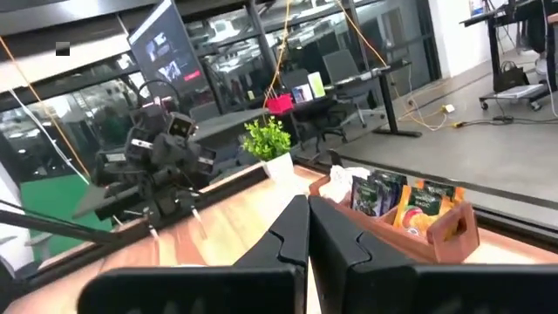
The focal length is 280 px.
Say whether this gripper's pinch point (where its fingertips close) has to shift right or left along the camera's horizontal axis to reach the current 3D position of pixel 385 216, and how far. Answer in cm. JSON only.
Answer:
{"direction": "right", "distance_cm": 12.2}

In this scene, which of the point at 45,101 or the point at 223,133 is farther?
the point at 45,101

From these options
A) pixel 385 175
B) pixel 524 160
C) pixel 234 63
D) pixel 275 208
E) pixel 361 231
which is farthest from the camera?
pixel 234 63

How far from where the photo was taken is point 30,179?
3.036m

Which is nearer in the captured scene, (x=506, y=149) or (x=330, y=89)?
(x=506, y=149)

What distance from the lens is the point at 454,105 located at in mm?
3668

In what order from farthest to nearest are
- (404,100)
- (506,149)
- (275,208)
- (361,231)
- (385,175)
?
(404,100), (506,149), (275,208), (385,175), (361,231)

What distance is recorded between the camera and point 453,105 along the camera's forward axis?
367.9 centimetres

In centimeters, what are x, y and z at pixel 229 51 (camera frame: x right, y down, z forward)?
(-73.7, -145.5, 382.7)

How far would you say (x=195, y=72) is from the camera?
1.143m

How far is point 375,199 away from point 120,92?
12.151 ft

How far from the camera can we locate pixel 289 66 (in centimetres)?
414.6

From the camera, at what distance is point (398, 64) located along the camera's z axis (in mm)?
3174

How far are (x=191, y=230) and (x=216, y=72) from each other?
3.509 meters

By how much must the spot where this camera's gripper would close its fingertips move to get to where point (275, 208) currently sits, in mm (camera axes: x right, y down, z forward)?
(-29, 87, 494)

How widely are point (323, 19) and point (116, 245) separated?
14.224 ft

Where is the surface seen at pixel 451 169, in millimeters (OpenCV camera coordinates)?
(1315, 86, 2200)

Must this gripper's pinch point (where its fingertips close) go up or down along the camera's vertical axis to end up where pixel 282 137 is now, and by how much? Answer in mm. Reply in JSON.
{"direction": "up", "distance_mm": 74}

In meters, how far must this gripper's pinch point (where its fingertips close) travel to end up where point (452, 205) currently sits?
0.274

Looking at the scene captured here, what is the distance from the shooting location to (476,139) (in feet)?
8.315

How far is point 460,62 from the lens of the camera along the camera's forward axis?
4.838m

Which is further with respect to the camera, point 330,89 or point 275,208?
point 330,89

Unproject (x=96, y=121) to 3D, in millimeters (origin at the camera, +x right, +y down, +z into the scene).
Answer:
(-2214, -438, 3297)

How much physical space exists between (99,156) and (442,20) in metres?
5.444

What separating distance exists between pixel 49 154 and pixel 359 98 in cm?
435.9

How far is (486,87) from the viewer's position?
3.886m

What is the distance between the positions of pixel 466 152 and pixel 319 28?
2.823 m
